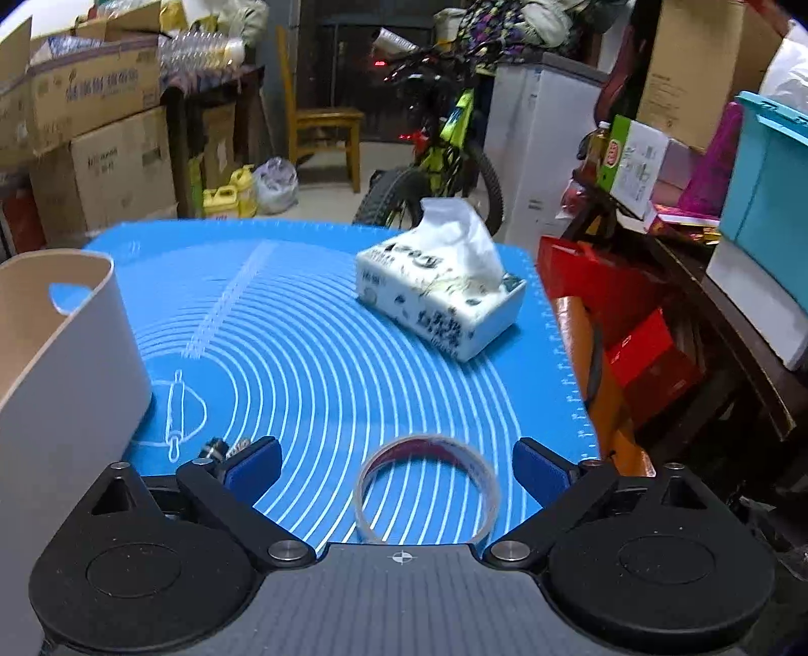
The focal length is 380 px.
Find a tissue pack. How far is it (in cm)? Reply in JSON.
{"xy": [424, 290], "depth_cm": 29.8}
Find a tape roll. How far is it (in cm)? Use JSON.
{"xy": [439, 447], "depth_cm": 23.9}
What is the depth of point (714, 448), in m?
0.500
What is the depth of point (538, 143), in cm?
107.6
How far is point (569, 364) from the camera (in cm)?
32.4
